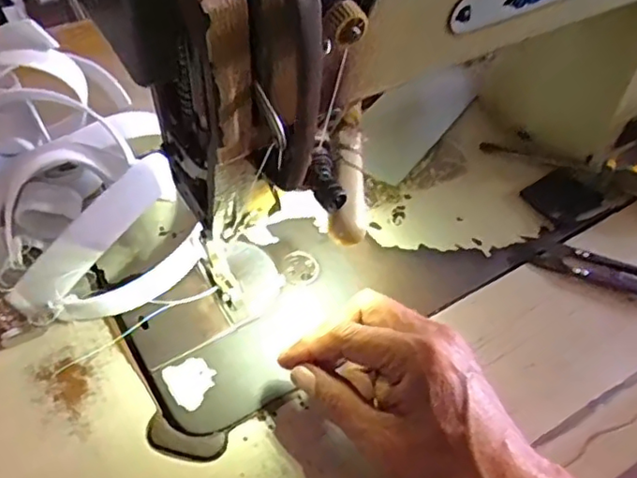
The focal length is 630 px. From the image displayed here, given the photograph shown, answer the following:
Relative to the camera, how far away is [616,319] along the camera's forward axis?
403 mm

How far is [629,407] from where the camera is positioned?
371 millimetres

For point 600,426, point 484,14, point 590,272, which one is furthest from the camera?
point 590,272

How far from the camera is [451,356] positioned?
0.300 m

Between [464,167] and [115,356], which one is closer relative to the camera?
[115,356]

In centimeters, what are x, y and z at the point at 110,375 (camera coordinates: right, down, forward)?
(-11.8, 7.7, 35.6)

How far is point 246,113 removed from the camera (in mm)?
253

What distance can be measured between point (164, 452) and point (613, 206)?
13.66 inches

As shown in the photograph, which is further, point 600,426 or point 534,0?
point 600,426

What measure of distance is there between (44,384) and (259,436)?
0.406 ft

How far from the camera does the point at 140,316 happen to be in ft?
1.245

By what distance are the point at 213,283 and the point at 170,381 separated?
2.70 inches

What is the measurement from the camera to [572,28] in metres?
0.432

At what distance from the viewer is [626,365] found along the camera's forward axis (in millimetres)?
383

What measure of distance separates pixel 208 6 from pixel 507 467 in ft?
0.760

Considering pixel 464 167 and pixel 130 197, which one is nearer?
pixel 130 197

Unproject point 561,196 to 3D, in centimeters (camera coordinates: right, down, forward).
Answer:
(17.4, -3.1, 45.4)

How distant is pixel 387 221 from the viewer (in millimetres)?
438

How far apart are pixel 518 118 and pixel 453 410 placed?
287 millimetres

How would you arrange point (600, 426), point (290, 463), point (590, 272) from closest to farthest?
point (290, 463)
point (600, 426)
point (590, 272)

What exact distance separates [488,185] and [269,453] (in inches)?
9.84

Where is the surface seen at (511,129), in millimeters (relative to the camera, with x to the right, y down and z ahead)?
(154, -87, 504)

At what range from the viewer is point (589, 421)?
1.198 feet
